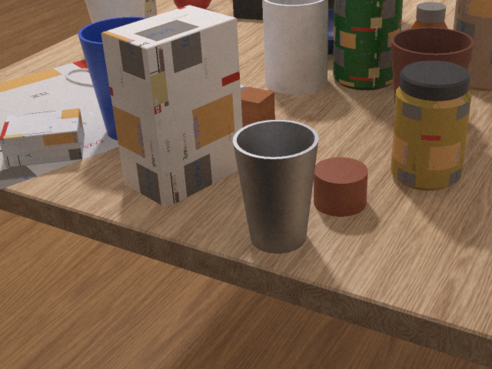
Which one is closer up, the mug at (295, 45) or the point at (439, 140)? The point at (439, 140)
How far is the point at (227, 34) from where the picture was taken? 24.9 inches
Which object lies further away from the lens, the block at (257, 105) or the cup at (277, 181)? The block
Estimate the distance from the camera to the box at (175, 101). 24.3 inches
